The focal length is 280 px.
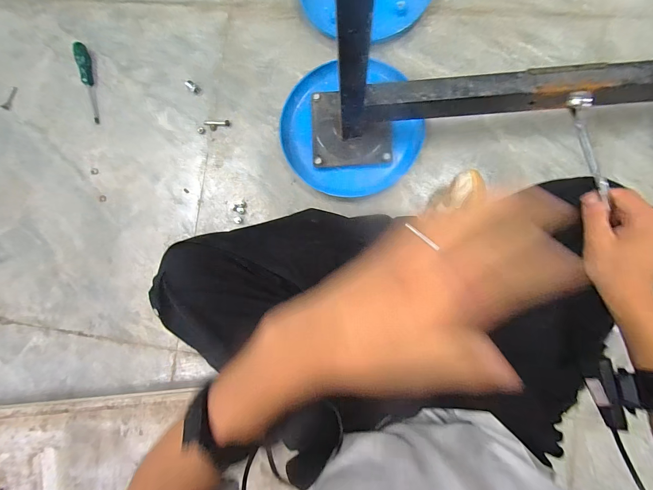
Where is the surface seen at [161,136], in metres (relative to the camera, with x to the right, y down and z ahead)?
(-0.388, -0.255, 0.665)

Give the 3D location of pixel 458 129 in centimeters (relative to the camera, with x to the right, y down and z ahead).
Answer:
(26.8, -23.5, 57.3)

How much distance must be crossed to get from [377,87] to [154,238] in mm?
559

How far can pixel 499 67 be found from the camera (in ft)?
1.949

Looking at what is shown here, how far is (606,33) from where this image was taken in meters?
0.584

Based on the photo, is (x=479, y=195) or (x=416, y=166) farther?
(x=416, y=166)

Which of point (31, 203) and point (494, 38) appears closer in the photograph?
point (494, 38)

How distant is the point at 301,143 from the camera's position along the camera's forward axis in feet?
1.999

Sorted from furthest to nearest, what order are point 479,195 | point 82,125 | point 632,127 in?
point 82,125 > point 632,127 > point 479,195

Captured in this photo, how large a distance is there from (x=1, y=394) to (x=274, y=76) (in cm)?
96.4

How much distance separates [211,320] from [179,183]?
422 millimetres

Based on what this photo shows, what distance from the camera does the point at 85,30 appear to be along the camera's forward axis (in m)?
0.701

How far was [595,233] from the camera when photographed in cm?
30.7

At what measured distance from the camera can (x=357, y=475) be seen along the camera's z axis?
10.98 inches

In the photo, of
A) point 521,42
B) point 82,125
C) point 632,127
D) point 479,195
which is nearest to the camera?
point 479,195

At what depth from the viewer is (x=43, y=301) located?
66.2 centimetres

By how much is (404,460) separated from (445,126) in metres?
0.562

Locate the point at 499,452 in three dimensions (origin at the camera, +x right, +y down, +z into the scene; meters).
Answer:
(0.168, 0.202, 0.275)

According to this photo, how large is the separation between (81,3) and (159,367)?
0.916 metres

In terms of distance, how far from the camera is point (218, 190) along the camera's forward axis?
0.630 meters

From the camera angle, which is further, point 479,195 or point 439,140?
point 439,140

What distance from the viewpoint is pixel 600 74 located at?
1.494ft

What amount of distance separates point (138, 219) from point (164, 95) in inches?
11.69
